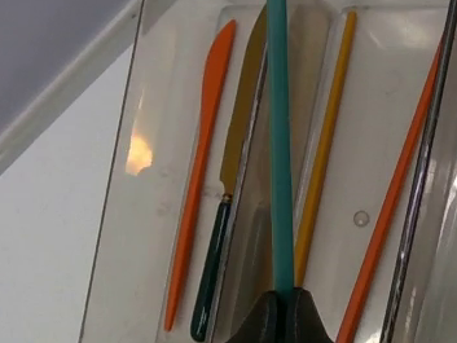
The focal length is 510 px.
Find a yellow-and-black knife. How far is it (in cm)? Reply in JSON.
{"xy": [253, 45], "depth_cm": 29.8}
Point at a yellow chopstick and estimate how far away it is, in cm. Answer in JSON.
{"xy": [330, 121], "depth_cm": 27.7}
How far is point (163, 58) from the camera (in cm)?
32.2
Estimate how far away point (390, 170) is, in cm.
26.4
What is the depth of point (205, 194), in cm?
30.8
